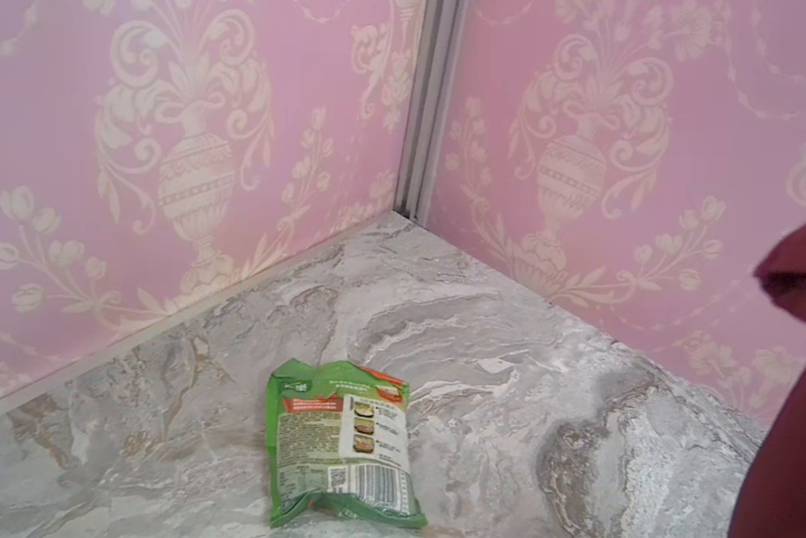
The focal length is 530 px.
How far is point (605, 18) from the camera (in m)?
0.534
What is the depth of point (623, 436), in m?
0.485
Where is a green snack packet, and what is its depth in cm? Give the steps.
Position in the image: (334, 435)
Opposite edges: (266, 442), (406, 443)
Size in pixels = √((406 - 266)² + (443 - 442)²) = 140 px
Real size ≈ 10.7 cm
Depth = focal length × real size / size in pixels = 530 × 10.7 / 140 = 40.5 cm
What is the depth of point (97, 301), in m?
0.470
